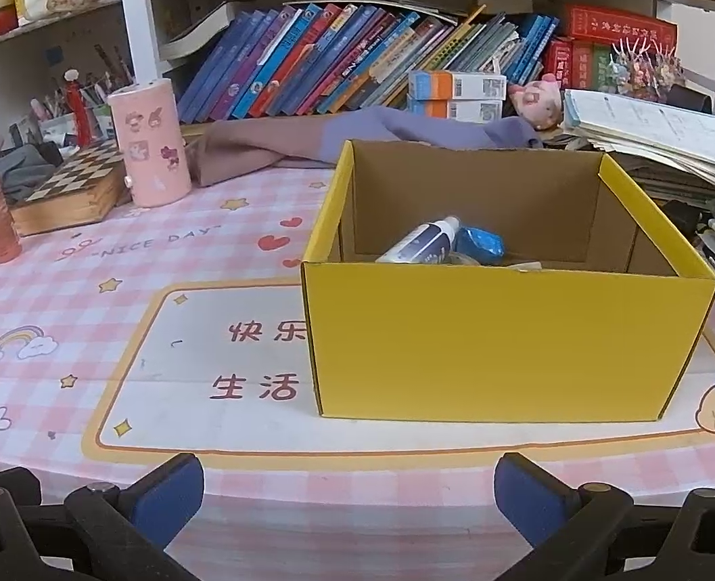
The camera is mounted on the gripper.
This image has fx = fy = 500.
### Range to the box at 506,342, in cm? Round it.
28 centimetres.

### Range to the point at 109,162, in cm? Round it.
68 centimetres.

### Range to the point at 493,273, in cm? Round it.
25 centimetres.

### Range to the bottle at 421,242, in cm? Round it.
37 centimetres.

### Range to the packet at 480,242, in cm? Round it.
44 centimetres.

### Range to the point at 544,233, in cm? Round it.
47 centimetres.

